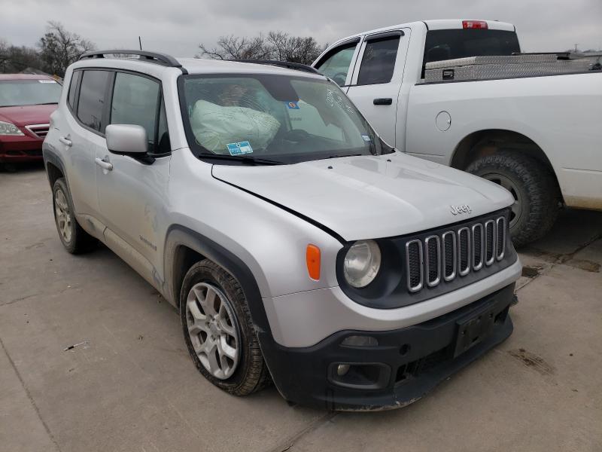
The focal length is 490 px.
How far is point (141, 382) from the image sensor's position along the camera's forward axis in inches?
109

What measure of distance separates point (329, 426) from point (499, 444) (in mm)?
787

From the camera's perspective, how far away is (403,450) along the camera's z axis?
223 centimetres

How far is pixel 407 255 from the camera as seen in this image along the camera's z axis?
7.04ft

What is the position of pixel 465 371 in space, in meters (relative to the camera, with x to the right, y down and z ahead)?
(0.94, 0.83, 2.78)

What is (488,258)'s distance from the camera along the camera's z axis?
257 centimetres

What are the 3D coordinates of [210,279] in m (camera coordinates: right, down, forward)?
(-0.47, 0.28, 2.53)

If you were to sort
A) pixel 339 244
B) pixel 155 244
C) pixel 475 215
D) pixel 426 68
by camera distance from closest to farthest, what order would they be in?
pixel 339 244 → pixel 475 215 → pixel 155 244 → pixel 426 68

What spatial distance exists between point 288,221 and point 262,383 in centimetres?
90

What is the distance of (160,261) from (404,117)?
3.03m

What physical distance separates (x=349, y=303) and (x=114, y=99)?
2.59 metres

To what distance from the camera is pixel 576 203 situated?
12.7ft

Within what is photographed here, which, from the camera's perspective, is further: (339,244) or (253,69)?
(253,69)

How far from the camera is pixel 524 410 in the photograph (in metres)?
2.47

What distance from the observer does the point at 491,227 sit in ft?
8.46

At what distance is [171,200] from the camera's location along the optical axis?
2727 millimetres

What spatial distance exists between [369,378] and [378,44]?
4162 mm

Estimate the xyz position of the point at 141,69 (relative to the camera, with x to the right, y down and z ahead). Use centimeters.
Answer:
(-110, -108, 334)

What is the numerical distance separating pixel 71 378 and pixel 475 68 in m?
4.00

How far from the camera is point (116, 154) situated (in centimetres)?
324

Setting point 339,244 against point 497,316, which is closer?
point 339,244

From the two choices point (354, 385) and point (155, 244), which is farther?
point (155, 244)

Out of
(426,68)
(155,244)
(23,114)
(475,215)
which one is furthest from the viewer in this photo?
(23,114)
